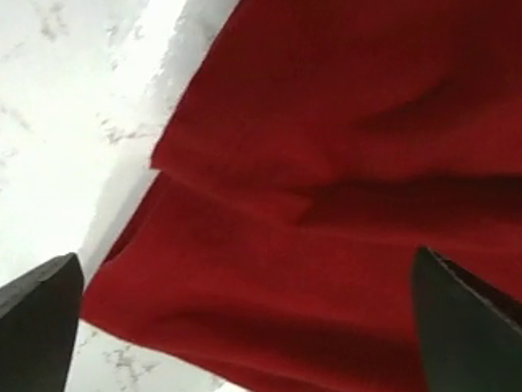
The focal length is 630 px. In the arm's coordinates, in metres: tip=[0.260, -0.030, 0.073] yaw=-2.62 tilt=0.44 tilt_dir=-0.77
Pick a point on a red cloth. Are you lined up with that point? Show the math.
Red cloth: at (485, 60)
Spot straight below the gripper: (267, 175)
Offset right in the image ≈ 0.061 m
Offset up in the image ≈ 0.038 m
Image right, in the arm's axes = (cos(yaw), sin(yaw)) = (cos(-2.62), sin(-2.62)) = (-0.867, -0.498)
Image up, in the arm's axes = (-sin(yaw), cos(yaw)) = (0.498, -0.867)
Move = offset right * image right + offset up * image up = 0.061 * (-0.867, -0.498) + 0.038 * (0.498, -0.867) = (-0.034, -0.063) m
Goal = tip + move = (0.260, -0.030) + (-0.034, -0.063) = (0.226, -0.093) m
Distance to move = sqrt((-0.034)^2 + (-0.063)^2) = 0.072 m
Lined up (within 0.02 m)? 0.072 >= 0.02, so no
